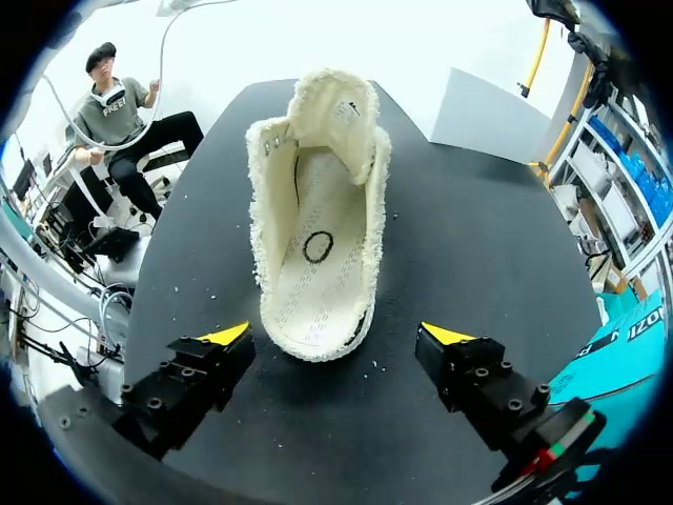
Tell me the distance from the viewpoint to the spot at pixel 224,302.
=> It's roughly 16.1 centimetres from the lens.
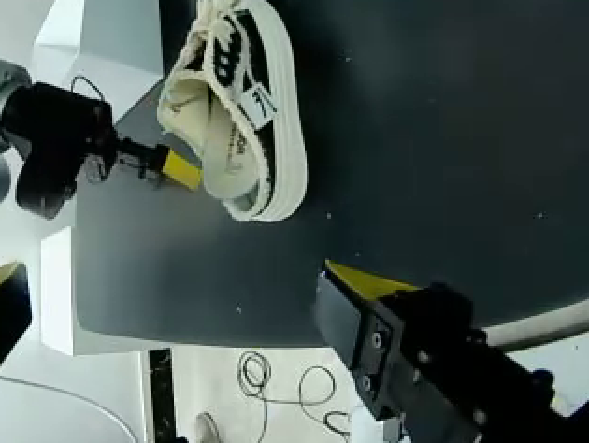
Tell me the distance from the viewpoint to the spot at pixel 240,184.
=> It's roughly 34.3 centimetres from the lens.
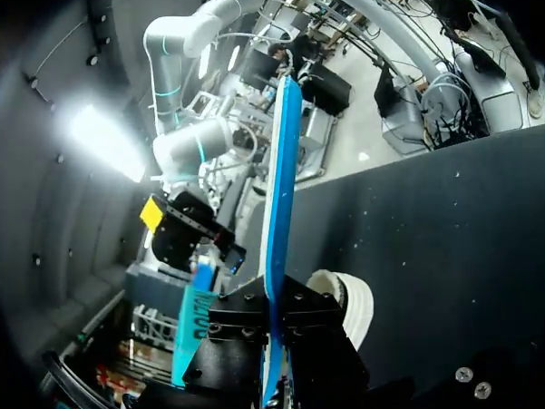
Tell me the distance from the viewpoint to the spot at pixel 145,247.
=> It's roughly 465.3 centimetres from the lens.
